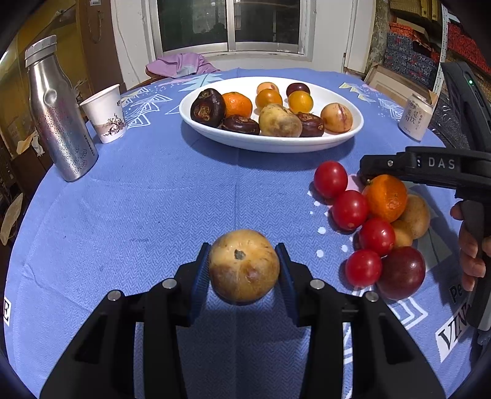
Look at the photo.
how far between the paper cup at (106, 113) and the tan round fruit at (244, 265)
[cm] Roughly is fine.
29 cm
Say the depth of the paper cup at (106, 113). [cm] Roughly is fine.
21 cm
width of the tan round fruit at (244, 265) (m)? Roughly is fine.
0.04 m
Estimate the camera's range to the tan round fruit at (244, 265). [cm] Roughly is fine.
9 cm
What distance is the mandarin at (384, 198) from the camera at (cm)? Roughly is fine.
11 cm
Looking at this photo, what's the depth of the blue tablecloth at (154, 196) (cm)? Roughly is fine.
16 cm
